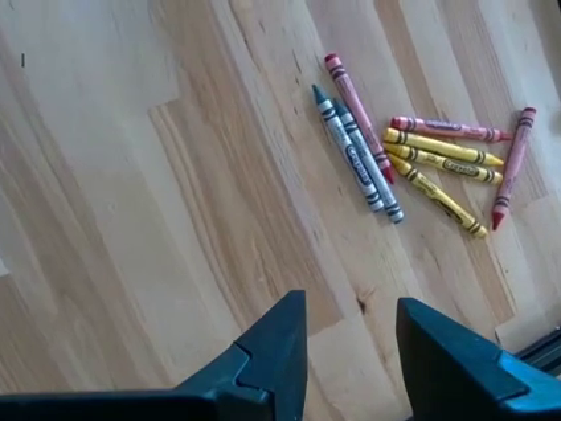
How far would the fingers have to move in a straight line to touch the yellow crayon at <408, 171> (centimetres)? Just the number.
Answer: 19.4
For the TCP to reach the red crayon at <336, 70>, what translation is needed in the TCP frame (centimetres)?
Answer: left by 0.2, then up by 6.0, then forward by 19.6
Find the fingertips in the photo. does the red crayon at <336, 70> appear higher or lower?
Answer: higher
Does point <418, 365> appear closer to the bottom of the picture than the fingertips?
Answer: yes
